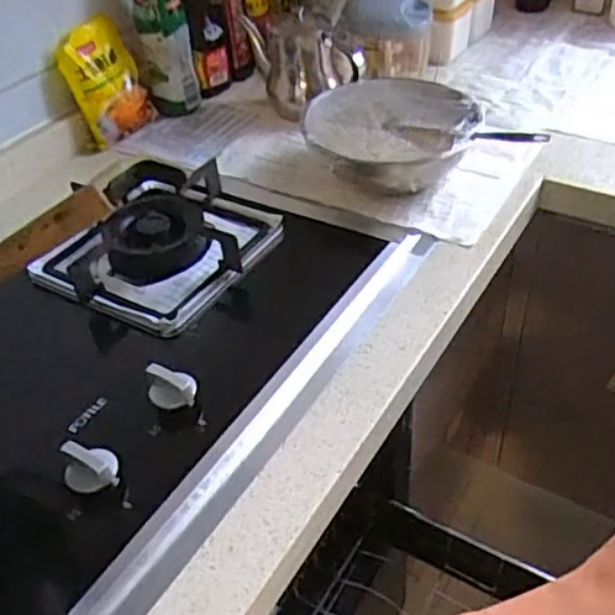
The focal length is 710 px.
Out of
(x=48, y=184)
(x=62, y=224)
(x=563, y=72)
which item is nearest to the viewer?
(x=62, y=224)

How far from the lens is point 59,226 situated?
19.56 inches

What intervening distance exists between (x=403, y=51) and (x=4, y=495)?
0.748 m

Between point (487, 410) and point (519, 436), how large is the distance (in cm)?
9.5

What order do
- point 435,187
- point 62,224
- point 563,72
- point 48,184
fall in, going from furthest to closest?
point 563,72
point 48,184
point 435,187
point 62,224

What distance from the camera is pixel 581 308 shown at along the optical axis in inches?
42.92

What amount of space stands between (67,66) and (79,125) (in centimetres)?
7.7

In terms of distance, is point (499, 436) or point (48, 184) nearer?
point (48, 184)

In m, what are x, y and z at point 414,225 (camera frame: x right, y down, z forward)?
(0.124, -0.095, 0.820)

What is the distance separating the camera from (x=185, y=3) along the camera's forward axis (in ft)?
3.252

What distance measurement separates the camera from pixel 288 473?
1.918 feet

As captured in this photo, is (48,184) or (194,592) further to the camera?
(48,184)

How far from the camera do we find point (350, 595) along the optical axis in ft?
2.840

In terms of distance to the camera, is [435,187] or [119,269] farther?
[435,187]

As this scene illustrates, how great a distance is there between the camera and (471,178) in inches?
34.46

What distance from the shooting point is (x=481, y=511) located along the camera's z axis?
1.380 metres

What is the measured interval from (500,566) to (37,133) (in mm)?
790

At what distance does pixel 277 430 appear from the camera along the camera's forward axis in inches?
24.22

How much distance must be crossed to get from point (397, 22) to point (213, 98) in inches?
11.54

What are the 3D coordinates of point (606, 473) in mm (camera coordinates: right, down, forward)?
(572, 317, 1322)

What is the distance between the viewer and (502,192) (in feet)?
2.814

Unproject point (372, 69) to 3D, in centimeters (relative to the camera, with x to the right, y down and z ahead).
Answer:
(9.6, -34.9, 104.8)

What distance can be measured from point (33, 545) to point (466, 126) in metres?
0.655
